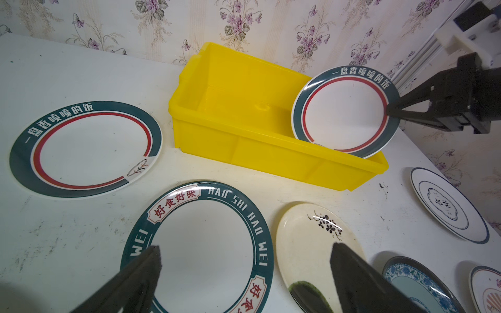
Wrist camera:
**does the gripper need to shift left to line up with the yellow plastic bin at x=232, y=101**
yes

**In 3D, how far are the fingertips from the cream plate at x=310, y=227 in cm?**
Around 24 cm, I'd say.

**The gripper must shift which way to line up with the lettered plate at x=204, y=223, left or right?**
Looks like left.

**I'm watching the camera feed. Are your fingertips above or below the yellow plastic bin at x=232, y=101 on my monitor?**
In the image, the fingertips are below the yellow plastic bin at x=232, y=101.

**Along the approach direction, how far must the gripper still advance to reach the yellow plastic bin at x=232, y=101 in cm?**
About 39 cm, forward only.

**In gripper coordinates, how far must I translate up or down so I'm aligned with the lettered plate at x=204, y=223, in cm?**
It's 11 cm down in the gripper's frame.

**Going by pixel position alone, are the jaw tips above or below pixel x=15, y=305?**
In the picture, the jaw tips are above pixel x=15, y=305.

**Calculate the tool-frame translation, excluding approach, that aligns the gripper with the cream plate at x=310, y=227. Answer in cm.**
Go 11 cm right and 15 cm down.

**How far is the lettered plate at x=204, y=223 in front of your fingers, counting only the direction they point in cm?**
Around 12 cm forward.

